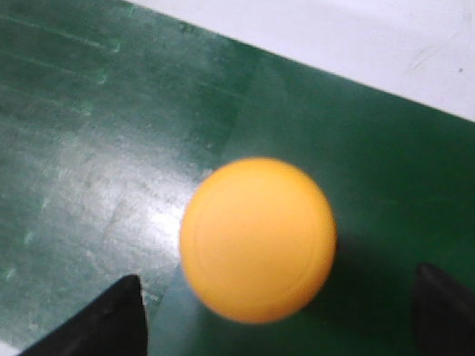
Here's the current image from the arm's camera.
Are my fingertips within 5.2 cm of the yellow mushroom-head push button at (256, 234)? yes
